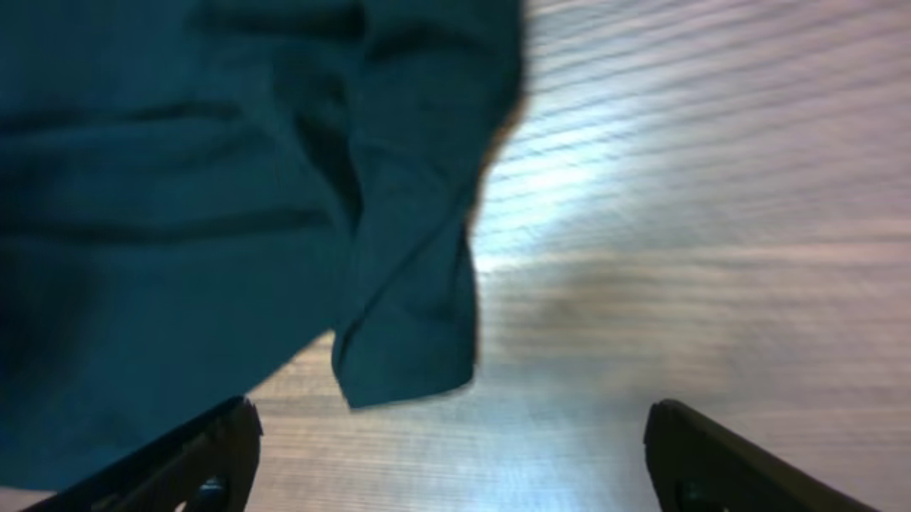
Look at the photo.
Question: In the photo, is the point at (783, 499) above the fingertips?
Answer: No.

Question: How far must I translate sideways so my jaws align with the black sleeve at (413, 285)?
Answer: Looks like 2.1 cm left.

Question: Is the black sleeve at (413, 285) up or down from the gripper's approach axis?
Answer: It's down.

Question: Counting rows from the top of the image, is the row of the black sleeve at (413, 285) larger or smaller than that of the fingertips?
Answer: The row number is smaller for the black sleeve at (413, 285).

